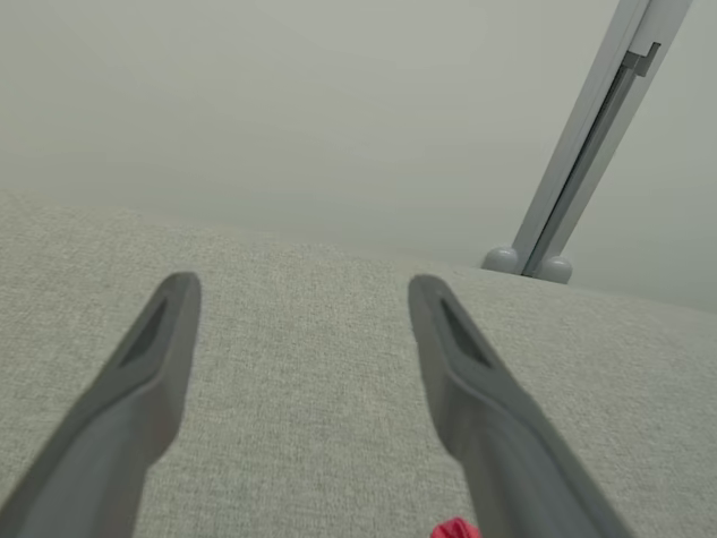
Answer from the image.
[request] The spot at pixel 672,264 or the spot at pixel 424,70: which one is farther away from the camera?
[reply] The spot at pixel 672,264.
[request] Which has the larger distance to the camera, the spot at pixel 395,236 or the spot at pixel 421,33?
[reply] The spot at pixel 395,236.
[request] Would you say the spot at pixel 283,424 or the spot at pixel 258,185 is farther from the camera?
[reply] The spot at pixel 258,185.
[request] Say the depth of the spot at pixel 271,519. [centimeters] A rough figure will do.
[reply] 19 centimeters.
